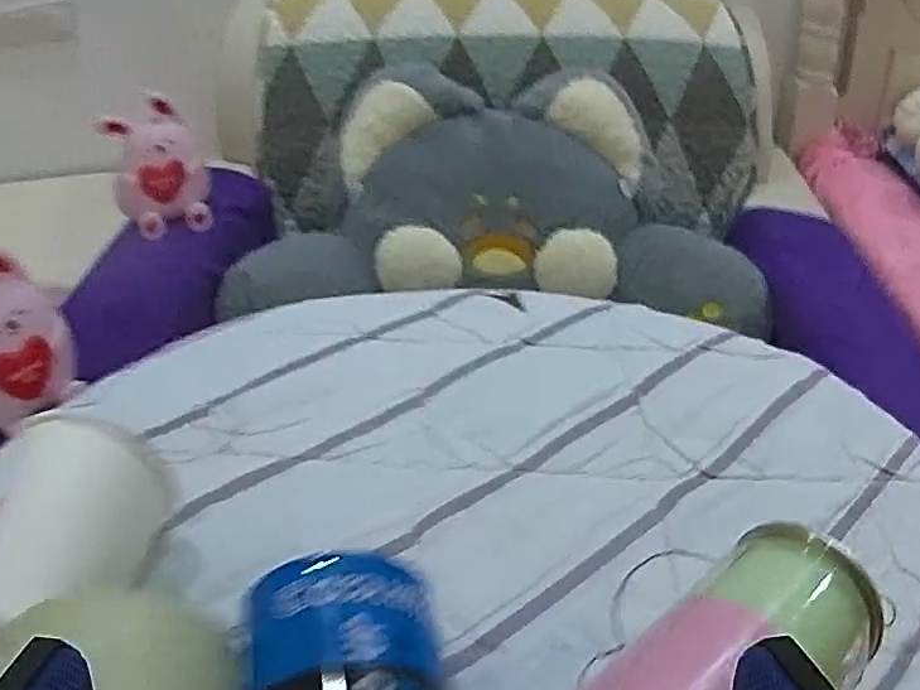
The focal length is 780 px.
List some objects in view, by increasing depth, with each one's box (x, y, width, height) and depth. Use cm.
1. pink pig toy: [97, 93, 115, 147], 81.0 cm
2. gray plush toy: [217, 64, 553, 273], 82.6 cm

